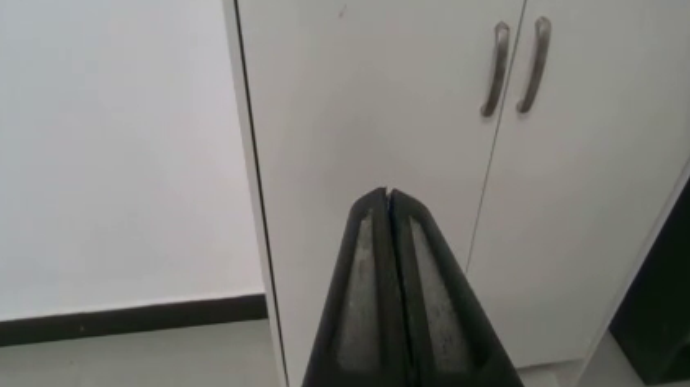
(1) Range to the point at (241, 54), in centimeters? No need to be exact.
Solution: 50 cm
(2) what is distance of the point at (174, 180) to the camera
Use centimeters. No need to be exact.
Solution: 96 cm
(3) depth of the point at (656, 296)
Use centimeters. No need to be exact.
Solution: 103 cm
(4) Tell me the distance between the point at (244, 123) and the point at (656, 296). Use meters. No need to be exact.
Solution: 0.90 m
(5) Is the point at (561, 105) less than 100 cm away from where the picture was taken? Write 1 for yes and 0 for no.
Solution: 1
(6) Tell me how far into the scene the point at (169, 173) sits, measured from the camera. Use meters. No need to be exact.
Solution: 0.95 m
